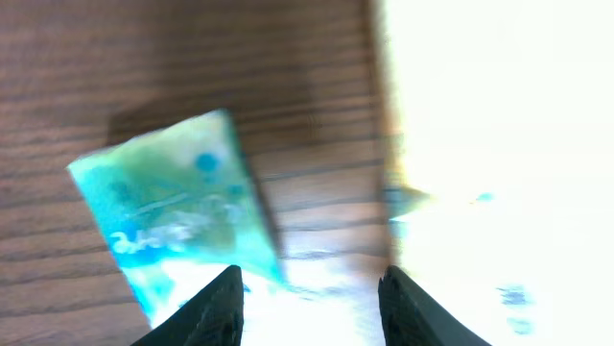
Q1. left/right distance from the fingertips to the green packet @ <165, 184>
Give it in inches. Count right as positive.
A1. -1.8

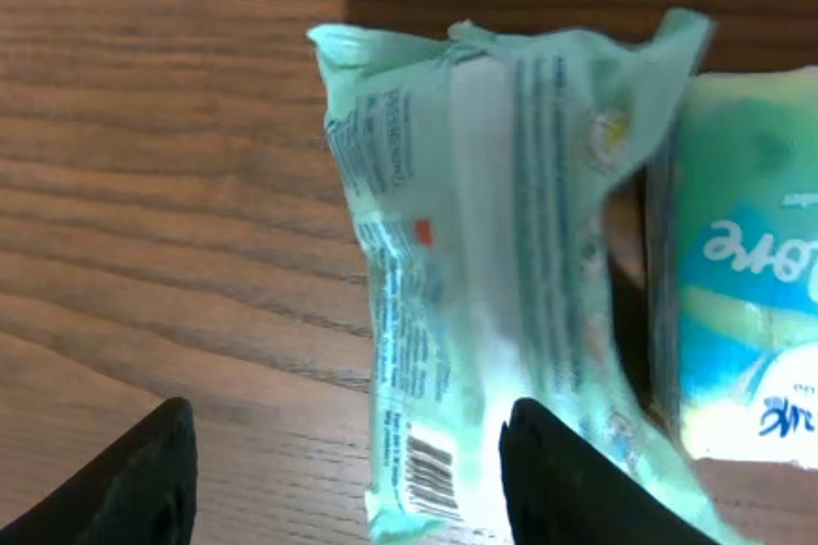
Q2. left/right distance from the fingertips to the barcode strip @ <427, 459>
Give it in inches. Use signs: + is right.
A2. 0.7

